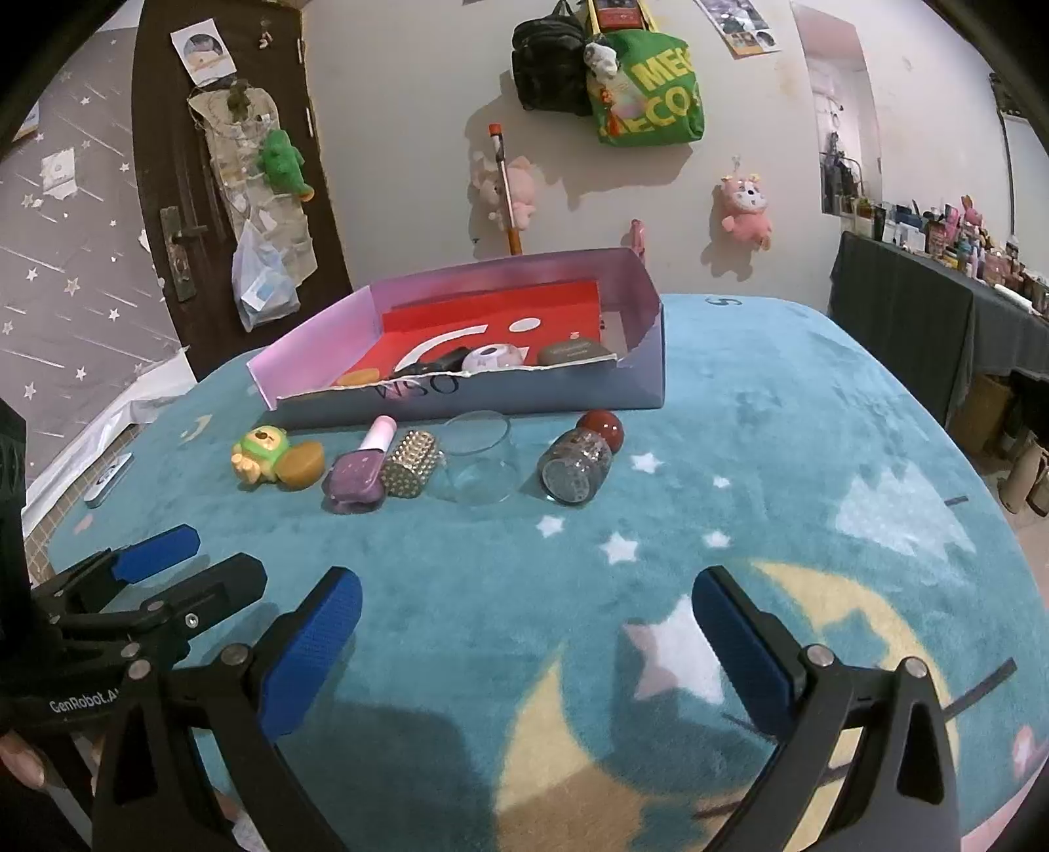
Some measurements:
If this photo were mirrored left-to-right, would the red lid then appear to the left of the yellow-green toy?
Yes.

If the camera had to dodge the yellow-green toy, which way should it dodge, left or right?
Right.

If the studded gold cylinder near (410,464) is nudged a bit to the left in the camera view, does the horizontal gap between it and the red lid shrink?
No.

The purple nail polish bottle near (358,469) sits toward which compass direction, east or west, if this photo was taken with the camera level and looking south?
East.

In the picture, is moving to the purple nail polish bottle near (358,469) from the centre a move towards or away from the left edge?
Towards.

